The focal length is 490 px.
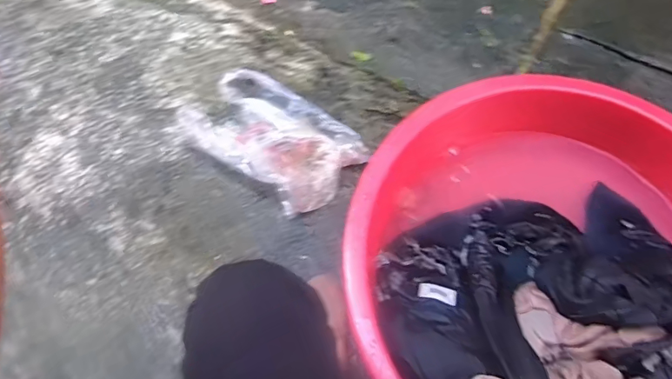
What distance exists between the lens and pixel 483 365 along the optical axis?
661 mm

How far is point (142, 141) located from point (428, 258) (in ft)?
2.044

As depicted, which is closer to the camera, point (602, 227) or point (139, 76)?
point (602, 227)

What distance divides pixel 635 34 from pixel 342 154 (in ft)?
2.556

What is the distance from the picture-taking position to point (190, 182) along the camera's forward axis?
0.960 meters

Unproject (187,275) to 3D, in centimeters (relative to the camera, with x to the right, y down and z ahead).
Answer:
(-26.8, 15.6, 88.7)

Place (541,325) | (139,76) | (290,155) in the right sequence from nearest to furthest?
1. (541,325)
2. (290,155)
3. (139,76)

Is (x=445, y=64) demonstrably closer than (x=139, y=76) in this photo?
No

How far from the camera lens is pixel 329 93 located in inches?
42.01

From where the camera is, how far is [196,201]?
3.106 ft

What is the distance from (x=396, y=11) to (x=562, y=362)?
889mm

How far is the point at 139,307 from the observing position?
2.798 ft

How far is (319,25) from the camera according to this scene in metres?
1.224

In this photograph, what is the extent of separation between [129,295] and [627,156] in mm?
927

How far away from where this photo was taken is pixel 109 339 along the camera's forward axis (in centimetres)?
82.6

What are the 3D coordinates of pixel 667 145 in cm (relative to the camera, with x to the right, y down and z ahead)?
(56.7, -7.5, 83.7)

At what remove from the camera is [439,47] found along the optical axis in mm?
1207

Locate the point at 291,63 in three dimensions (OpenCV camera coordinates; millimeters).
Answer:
(-99, -282, 1096)

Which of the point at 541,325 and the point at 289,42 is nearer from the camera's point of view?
the point at 541,325

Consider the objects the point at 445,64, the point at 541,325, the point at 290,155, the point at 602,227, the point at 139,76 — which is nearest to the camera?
the point at 541,325

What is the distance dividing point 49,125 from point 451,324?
2.892 ft

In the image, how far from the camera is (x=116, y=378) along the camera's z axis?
80.2cm

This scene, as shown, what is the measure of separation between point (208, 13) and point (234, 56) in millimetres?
174
